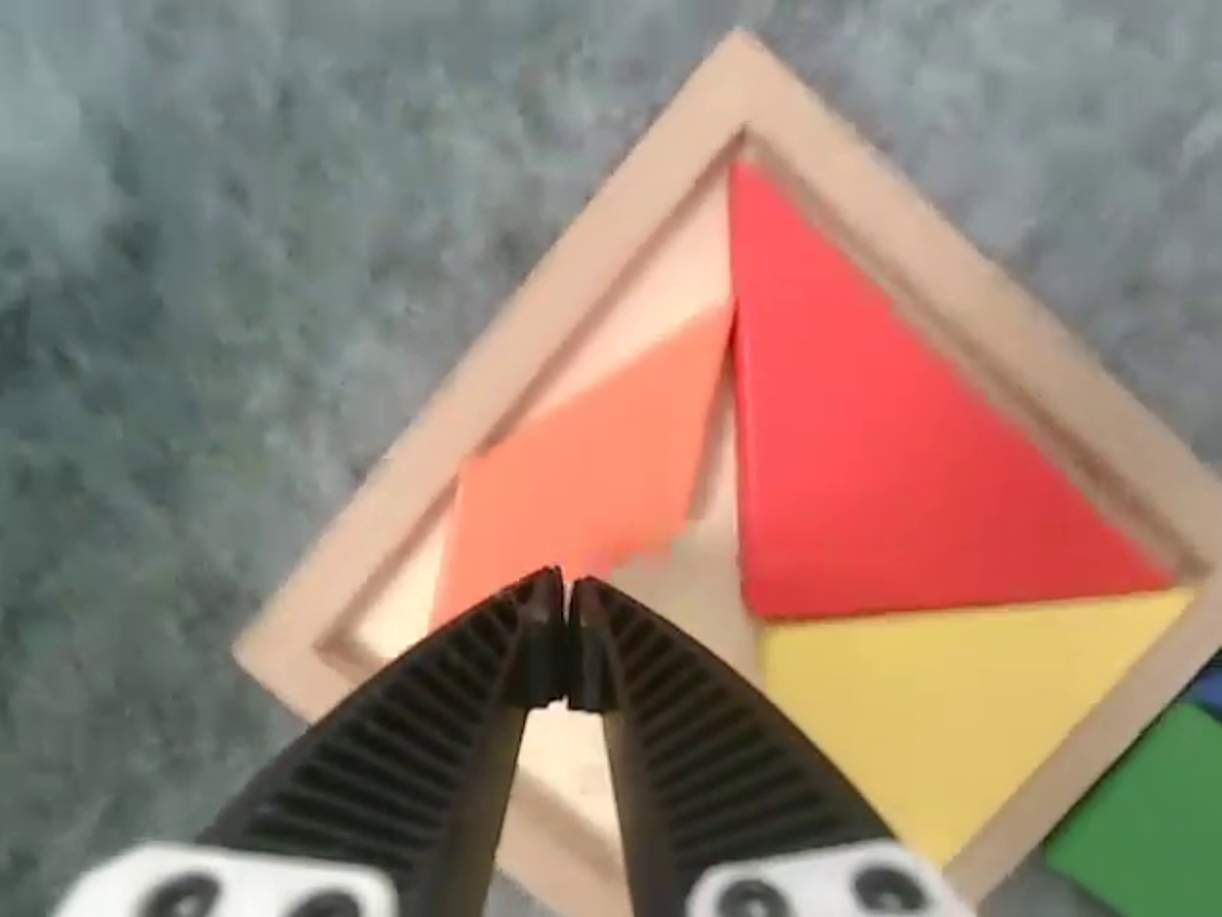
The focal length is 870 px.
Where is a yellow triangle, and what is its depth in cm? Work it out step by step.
Position in the image: (948, 707)
Endpoints: (976, 611), (994, 814)
Size in the image = sqrt((994 - 976)**2 + (814 - 611)**2) = 204 px
Actual size ~ 3.4 cm
Distance from the camera = focal length * actual size / size in the image = 870 * 3.4 / 204 = 14.5 cm
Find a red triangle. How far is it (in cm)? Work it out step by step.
Position in the image: (871, 449)
Endpoints: (744, 584), (955, 371)
Size in the image = sqrt((955 - 744)**2 + (584 - 371)**2) = 300 px
Actual size ~ 4.6 cm
Distance from the camera = focal length * actual size / size in the image = 870 * 4.6 / 300 = 13.3 cm
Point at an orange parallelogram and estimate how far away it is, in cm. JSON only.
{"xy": [583, 478], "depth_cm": 13.9}
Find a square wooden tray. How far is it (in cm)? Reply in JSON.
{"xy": [562, 281], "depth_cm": 13.2}
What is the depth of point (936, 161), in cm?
13.8
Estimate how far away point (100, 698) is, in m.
0.146
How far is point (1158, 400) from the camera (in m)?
0.142
